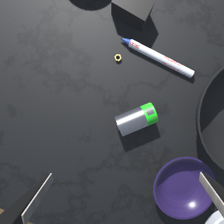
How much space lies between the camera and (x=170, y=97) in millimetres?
305

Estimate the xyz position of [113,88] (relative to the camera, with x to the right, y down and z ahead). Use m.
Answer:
(0.004, -0.038, 0.306)

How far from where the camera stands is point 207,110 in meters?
0.299

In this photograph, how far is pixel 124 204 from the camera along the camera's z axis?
308mm

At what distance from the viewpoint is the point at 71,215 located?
1.015 feet

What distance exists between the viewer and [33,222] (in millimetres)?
310

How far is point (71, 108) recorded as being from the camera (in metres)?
0.307

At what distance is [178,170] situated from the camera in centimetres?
30.3

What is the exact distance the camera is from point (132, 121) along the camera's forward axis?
0.896 feet

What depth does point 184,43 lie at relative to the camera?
0.304 m
